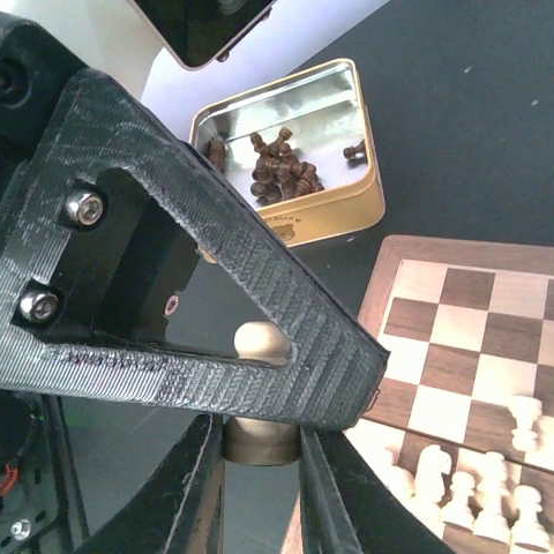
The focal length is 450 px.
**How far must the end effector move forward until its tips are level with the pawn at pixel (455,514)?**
83 mm

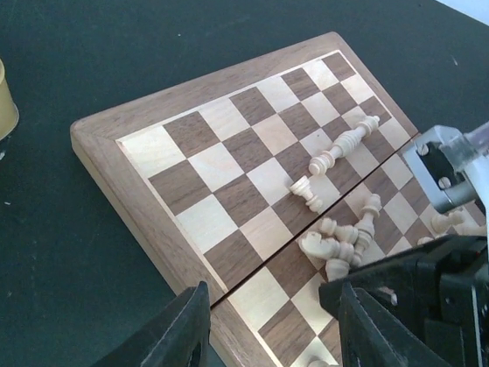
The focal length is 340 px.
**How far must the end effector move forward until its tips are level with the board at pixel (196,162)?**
150 mm

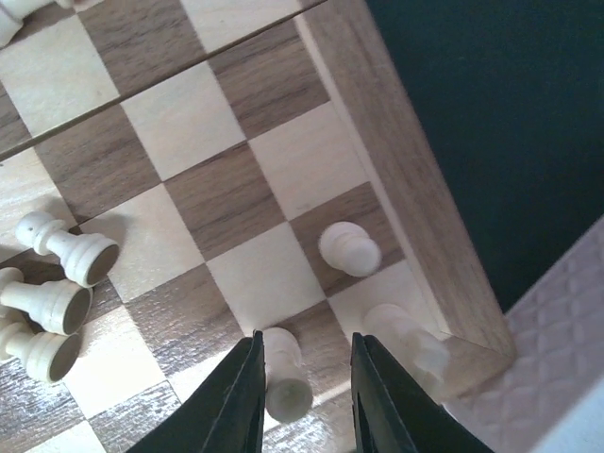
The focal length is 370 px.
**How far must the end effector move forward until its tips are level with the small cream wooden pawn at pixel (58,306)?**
12 mm

